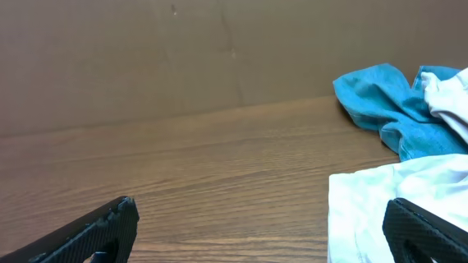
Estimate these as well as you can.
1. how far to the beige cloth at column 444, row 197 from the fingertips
Around 20.9 centimeters.
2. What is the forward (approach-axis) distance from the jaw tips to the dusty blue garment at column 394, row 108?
Around 32.6 centimeters.
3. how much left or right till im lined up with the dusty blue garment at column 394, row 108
21.6 centimeters to the right.
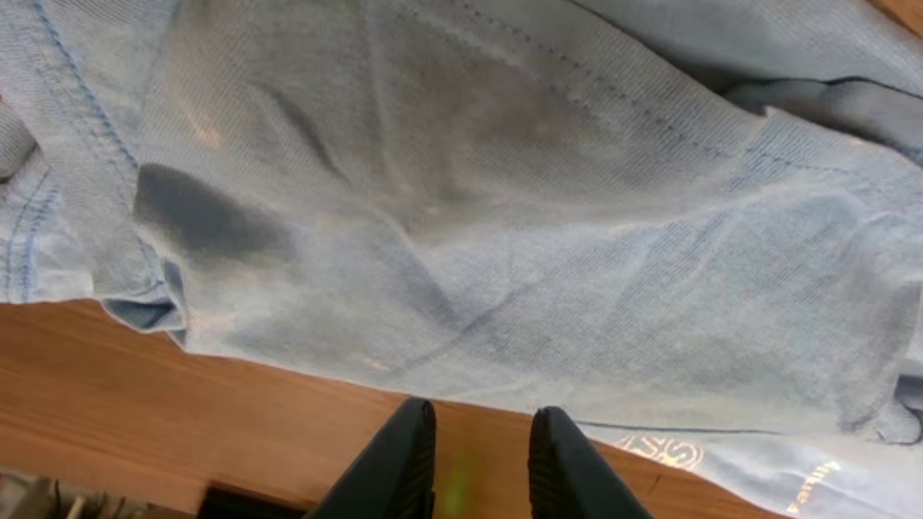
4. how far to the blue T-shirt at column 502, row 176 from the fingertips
Around 5.4 centimeters.
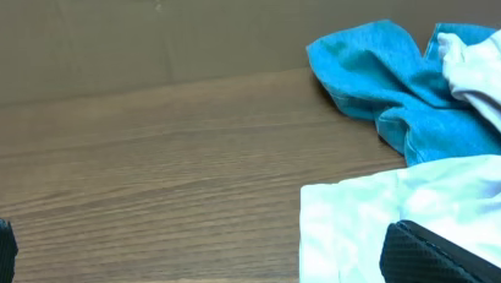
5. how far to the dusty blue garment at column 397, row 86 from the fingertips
Around 40.0 centimeters.
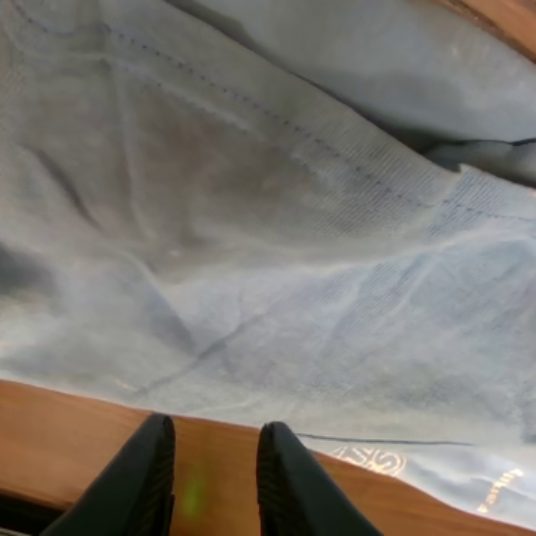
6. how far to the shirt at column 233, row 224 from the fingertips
Around 5.3 centimeters.
